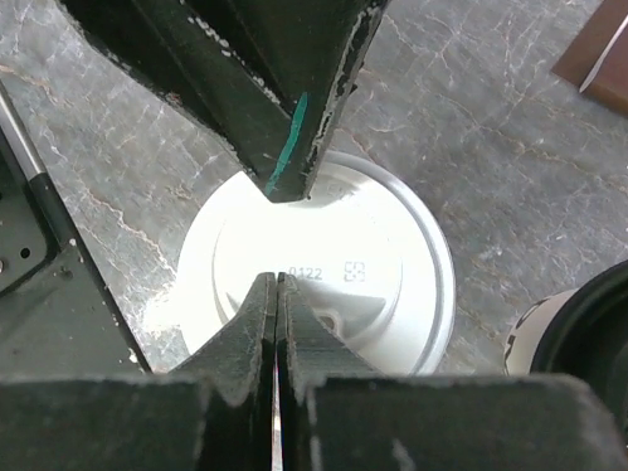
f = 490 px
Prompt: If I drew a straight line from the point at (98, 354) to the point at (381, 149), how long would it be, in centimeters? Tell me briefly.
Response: The 3D distance between the point at (98, 354) and the point at (381, 149) comes to 18.8 cm.

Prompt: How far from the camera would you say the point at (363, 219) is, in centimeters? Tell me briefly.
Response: The point at (363, 219) lies at roughly 14.5 cm from the camera.

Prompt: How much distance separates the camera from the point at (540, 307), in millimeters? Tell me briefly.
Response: Looking through the camera, the point at (540, 307) is about 193 mm away.

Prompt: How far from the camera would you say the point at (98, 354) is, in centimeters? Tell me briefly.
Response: The estimated depth of the point at (98, 354) from the camera is 26.4 cm.

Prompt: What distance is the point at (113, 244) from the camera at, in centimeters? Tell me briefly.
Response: The point at (113, 244) appears at a camera distance of 27.2 cm.

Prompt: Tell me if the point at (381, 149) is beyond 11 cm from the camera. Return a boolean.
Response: True

